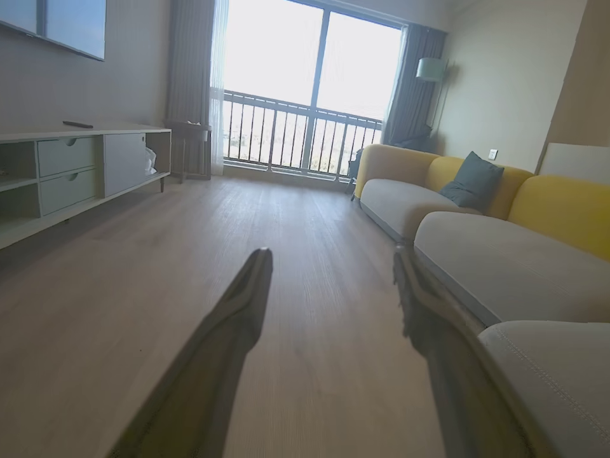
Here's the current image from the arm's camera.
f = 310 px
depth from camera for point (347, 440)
about 69.5 centimeters
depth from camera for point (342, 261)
about 164.6 centimeters
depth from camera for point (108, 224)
about 171.0 centimeters
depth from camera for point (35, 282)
about 113.6 centimeters
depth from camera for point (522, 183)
about 170.4 centimeters
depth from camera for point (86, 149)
about 140.8 centimeters
